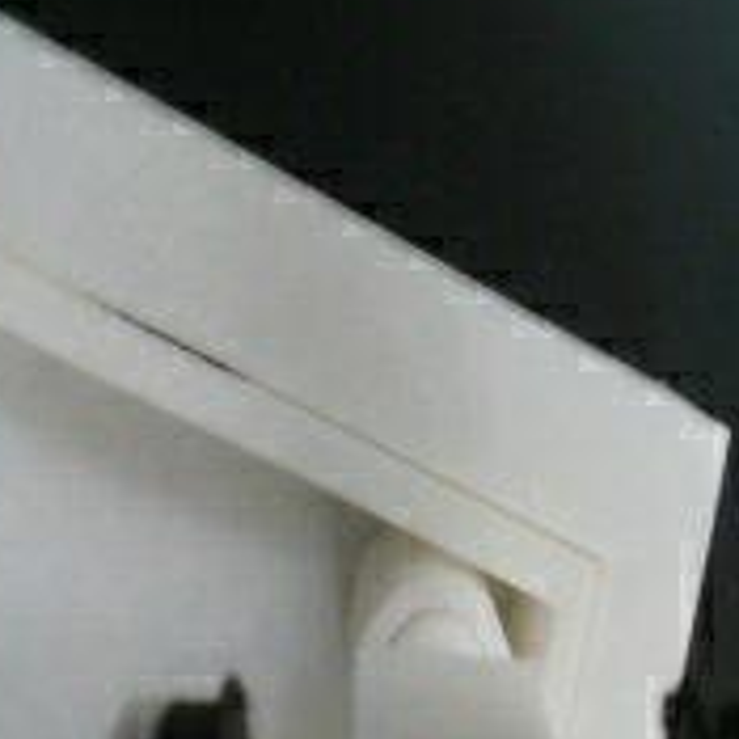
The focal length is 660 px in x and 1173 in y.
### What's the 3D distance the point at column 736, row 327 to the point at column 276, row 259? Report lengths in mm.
106 mm

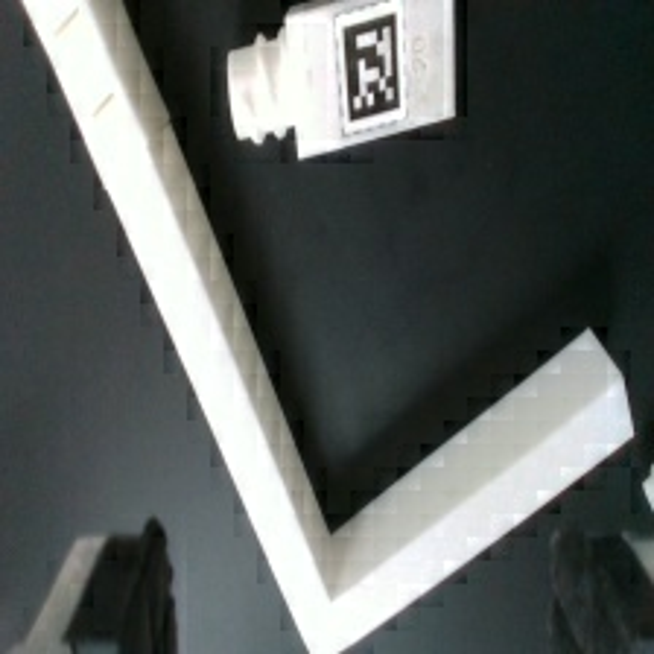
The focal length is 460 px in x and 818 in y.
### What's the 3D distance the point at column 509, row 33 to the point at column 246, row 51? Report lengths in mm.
115 mm

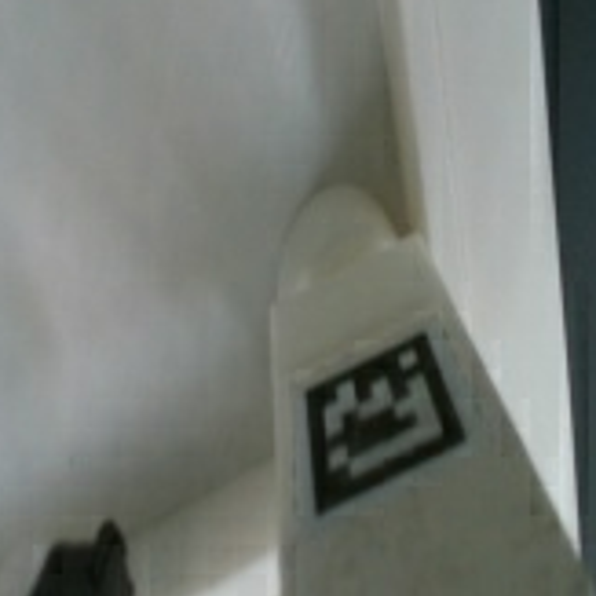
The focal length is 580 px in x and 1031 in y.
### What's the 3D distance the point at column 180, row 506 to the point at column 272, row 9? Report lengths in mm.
78 mm

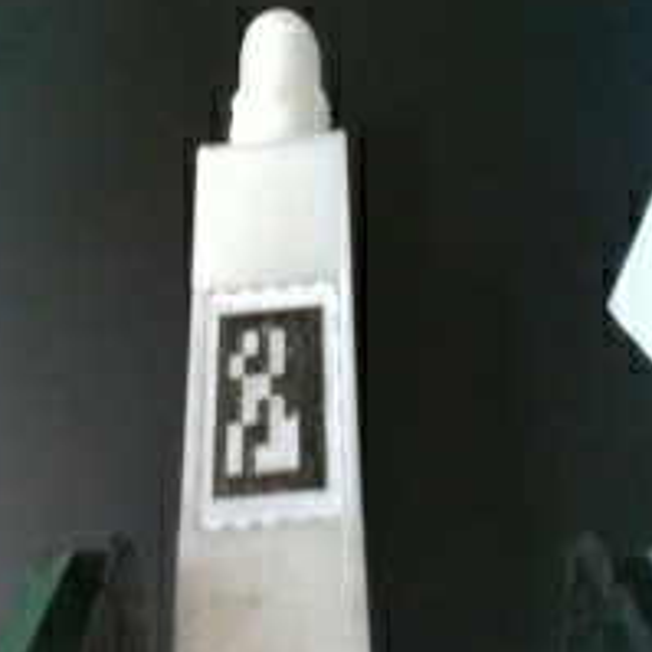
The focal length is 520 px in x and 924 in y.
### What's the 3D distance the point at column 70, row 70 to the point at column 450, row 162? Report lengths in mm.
112 mm

